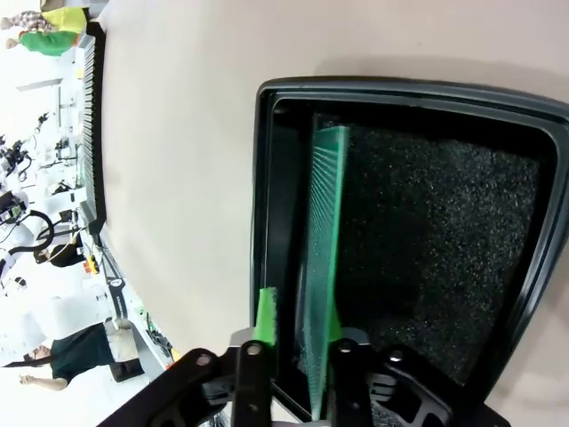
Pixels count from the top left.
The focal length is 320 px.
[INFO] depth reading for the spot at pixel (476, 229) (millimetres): 102
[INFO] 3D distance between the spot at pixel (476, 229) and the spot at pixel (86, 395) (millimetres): 3613
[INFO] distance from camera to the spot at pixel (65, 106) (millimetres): 3088
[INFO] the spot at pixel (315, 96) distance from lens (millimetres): 125
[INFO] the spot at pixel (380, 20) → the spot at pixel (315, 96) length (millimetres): 50
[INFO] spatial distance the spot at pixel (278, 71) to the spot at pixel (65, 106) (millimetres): 4182
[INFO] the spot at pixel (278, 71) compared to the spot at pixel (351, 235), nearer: spot at pixel (351, 235)
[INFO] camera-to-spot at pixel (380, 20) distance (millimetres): 121
